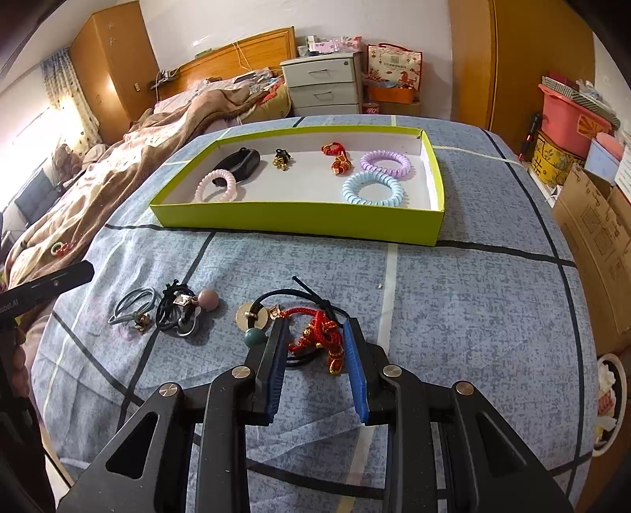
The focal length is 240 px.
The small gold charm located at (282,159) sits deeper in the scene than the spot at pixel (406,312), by 12.0 centimeters.
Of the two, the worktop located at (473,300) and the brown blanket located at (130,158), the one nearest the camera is the worktop.
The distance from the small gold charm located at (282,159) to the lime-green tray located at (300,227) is 12.1 centimeters.
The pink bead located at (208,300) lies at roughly 15.2 centimeters from the camera.
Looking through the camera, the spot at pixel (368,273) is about 15.7 centimeters away.
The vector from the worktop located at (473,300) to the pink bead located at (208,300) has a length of 17.4 centimeters.
